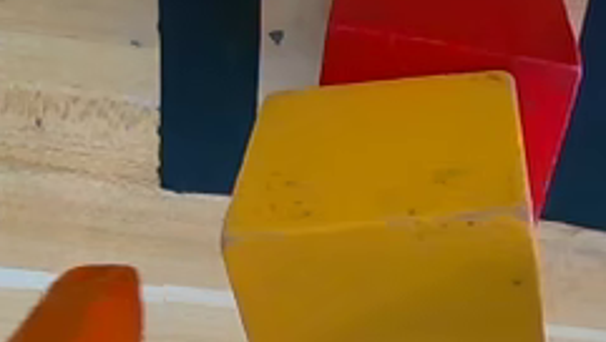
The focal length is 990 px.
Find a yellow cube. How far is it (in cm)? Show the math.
Pixel: (378, 222)
Edge pixels: (229, 278), (534, 251)
Span in pixels = √((534 − 229)² + (278 − 251)²) = 306 px
Physical span ≈ 3.9 cm
Distance = focal length × physical span / span in pixels = 990 × 3.9 / 306 = 12.6 cm
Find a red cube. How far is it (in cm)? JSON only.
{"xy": [418, 13], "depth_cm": 15.7}
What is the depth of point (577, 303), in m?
0.227
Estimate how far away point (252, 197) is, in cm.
12.9
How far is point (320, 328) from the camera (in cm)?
13.1
